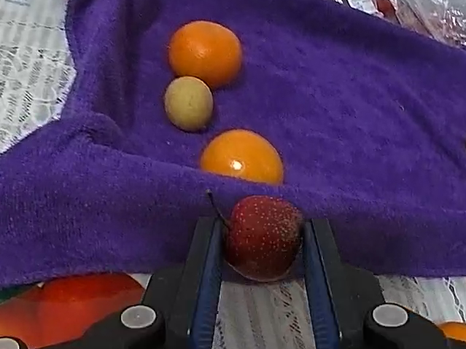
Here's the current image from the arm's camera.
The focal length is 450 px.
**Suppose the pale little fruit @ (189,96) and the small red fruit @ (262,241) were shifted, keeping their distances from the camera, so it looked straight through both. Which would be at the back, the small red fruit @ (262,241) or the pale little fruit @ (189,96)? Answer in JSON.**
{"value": "the pale little fruit"}

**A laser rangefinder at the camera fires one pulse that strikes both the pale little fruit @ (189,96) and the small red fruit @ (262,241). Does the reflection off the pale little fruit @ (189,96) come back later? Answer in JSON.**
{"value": "yes"}

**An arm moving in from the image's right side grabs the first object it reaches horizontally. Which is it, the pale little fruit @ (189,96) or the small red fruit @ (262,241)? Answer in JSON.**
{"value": "the small red fruit"}

